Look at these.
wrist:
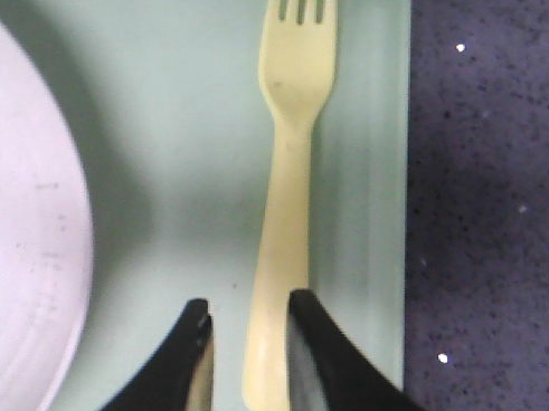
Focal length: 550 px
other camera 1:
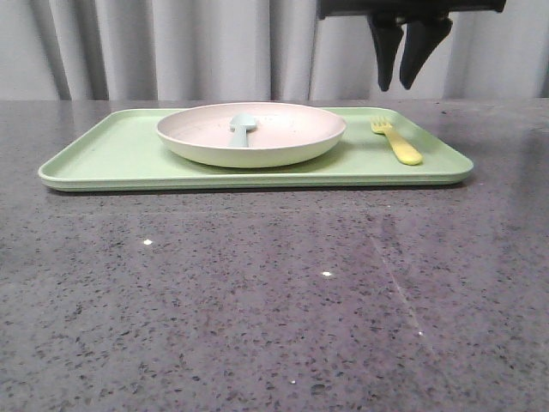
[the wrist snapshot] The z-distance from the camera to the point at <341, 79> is 190 mm.
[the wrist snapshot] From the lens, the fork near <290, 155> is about 184 mm away.
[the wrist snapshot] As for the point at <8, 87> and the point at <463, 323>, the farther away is the point at <463, 323>.
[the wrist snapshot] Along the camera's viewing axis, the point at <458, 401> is 205 mm out.
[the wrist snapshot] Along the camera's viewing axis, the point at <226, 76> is 186 mm out.
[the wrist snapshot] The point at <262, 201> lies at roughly 191 mm from the camera.
